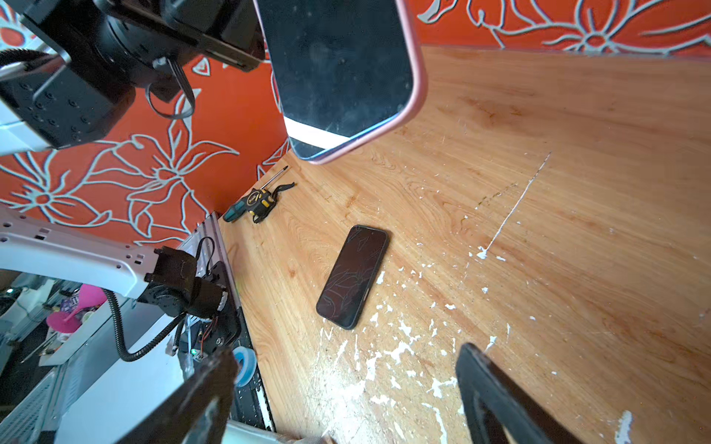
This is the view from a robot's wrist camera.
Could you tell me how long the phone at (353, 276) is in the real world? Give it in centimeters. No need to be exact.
15
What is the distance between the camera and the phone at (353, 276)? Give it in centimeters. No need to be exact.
38
